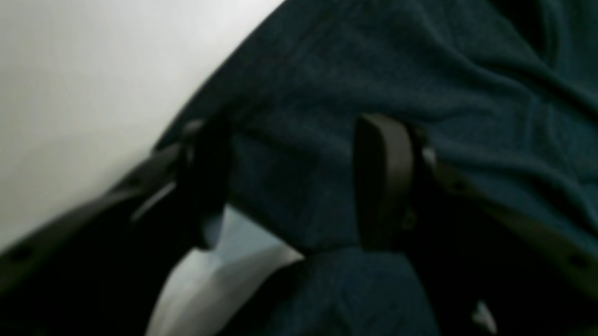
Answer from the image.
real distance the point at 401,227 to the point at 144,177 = 70 millimeters.
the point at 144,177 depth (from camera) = 80 millimeters.
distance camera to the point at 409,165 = 86 millimeters.
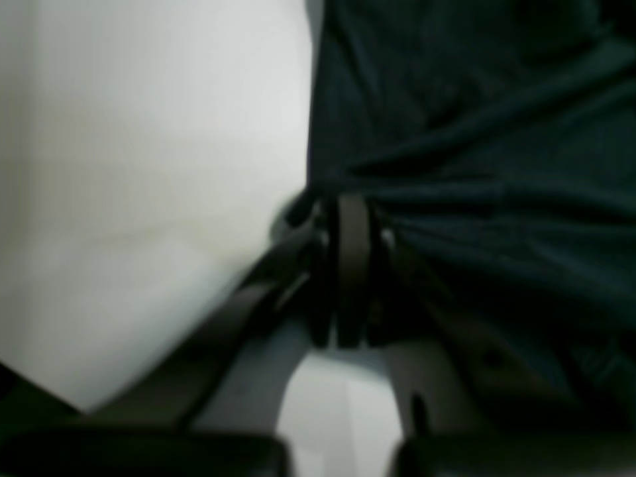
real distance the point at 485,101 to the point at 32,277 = 194 millimeters.
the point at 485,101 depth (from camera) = 164 millimeters.
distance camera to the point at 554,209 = 162 millimeters.
